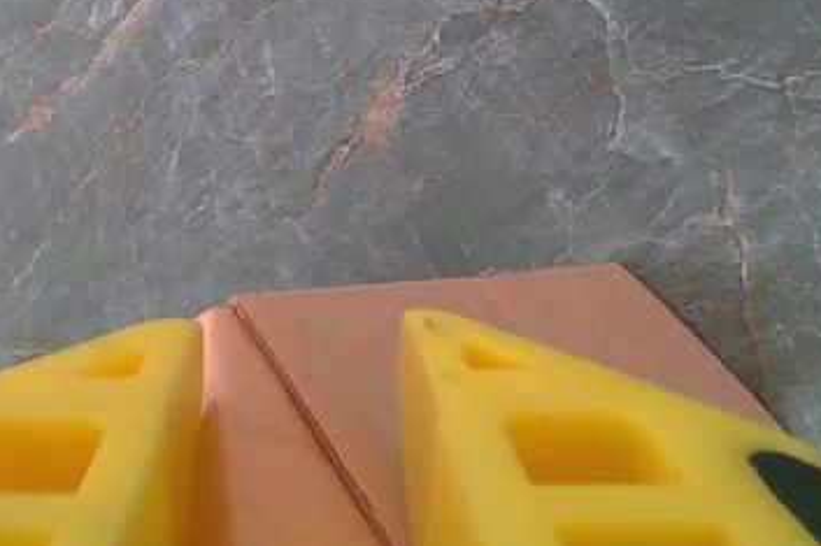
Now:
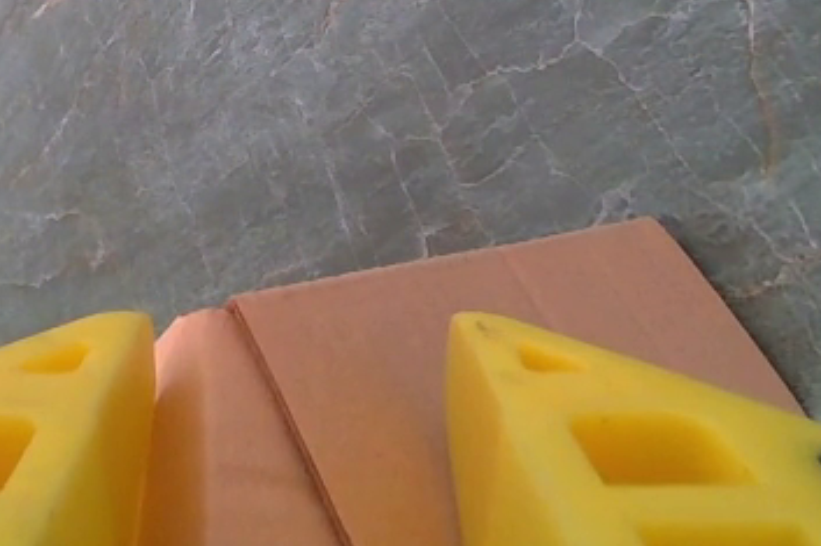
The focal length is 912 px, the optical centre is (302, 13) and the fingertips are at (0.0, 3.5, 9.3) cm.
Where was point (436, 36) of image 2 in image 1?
[426, 226]
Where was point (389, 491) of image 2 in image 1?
out of view
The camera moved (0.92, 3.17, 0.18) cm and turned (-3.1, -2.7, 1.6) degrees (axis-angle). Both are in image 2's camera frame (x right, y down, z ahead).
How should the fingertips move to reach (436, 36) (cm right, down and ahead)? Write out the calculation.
In image 1: (426, 226)
Lens distortion: small
Without the rotation = (426, 226) rotated by (3.1, 2.7, -1.6) degrees = (474, 172)
Parallax in y = 172 - 36 = 136 px
Pixels from centre = 172 - 13 = 159 px
Depth = (focal length · move down - pixels from centre · move ahead) / parallax = (912 · 3.17 - 159 · 0.18) / 136 = (2891.04 - 28.62) / 136 = 2862.42 / 136 = 21.0 cm
Right of the camera = (x - centre x) · depth / focal length = (436 - 302) · 21.0 / 912 = 3.1 cm
Down from the camera = (y - centre y) · depth / focal length = (36 - 13) · 21.0 / 912 = 0.5 cm
From the fingertips = (right, down, depth) - fingertips = (3.1, 0.5, 21.0) - (0.0, 3.5, 9.3) = (3.1, -3.0, 11.7) cm
Would closing now pinch that exact spot? no
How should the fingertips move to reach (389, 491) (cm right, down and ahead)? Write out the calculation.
In image 1: out of view, so can't triangulate
Depth ≈ 9.0 cm
Right of the camera = (x - centre x) · depth / focal length = (389 - 302) · 9.0 / 912 = 0.9 cm
Down from the camera = (y - centre y) · depth / focal length = (491 - 13) · 9.0 / 912 = 4.7 cm
From the fingertips = (right, down, depth) - fingertips = (0.9, 4.7, 9.0) - (0.0, 3.5, 9.3) = (0.9, 1.2, -0.3) cm
Would closing now pinch that exact spot? yes
